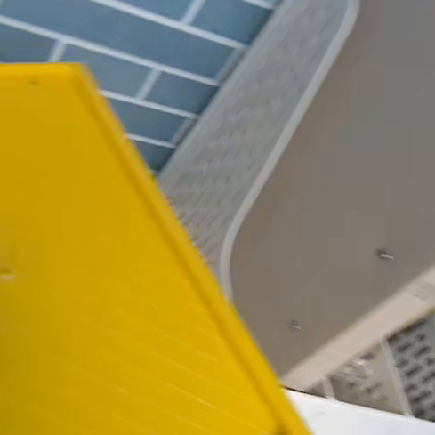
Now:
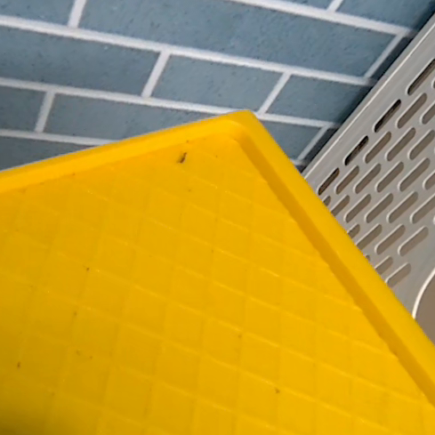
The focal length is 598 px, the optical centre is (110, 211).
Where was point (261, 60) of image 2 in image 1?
[136, 56]
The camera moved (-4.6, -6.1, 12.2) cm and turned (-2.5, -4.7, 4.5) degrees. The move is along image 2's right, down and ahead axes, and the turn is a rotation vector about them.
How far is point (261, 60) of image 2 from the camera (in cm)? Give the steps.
In image 1: (136, 56)
Lens distortion: small, but non-square pixels can throw off triangulation
Depth ≈ 39.3 cm
